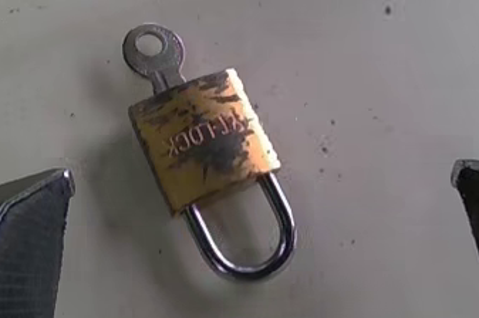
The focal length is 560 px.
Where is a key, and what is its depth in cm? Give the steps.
Location: (154, 53)
Edges: (137, 73), (178, 35)
Span in pixels = √((178 - 137)² + (73 - 35)²) = 56 px
Real span ≈ 1.3 cm
Depth = focal length × real span / span in pixels = 560 × 1.3 / 56 = 13.0 cm
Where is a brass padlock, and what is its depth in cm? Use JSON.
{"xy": [202, 141], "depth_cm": 11.0}
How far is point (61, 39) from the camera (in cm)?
13.0
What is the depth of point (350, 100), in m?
0.131
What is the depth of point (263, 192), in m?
0.114
